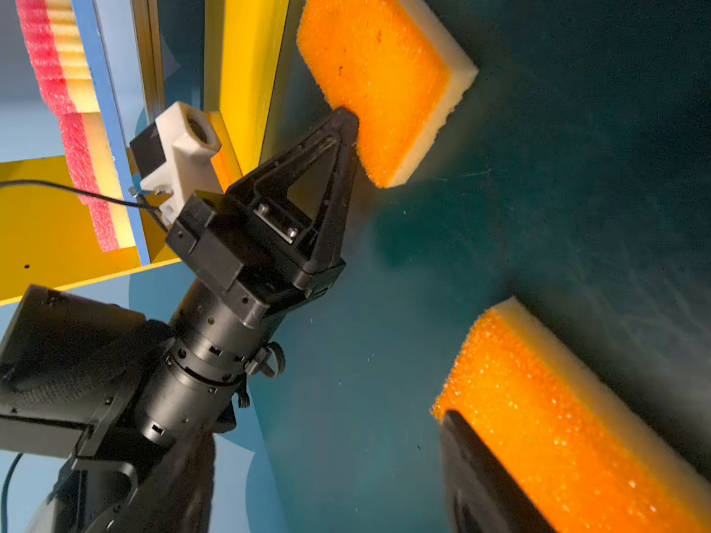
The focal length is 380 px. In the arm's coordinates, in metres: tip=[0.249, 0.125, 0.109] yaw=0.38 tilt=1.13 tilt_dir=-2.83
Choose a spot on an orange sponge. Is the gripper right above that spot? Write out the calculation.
Orange sponge: pixel (377, 62)
Going straight down, the gripper lands at: (567, 316)
Gap right in the picture ≈ -0.096 m
Gap up in the picture ≈ 0.077 m
Picture right, in the arm's axes = (cos(yaw), sin(yaw)) = (cos(0.38), sin(0.38)) = (0.929, 0.371)
Picture up, in the arm's axes = (-sin(yaw), cos(yaw)) = (-0.371, 0.929)
Move = gap right × picture right + gap up × picture up = -0.096 × (0.929, 0.371) + 0.077 × (-0.371, 0.929) = (-0.118, 0.036) m
Target = tip + move = (0.249, 0.125) + (-0.118, 0.036) = (0.131, 0.161) m
Length of the move = √((-0.118)² + 0.036²) = 0.123 m
Lined up (within 0.02 m)? 0.123 ≥ 0.02, so no
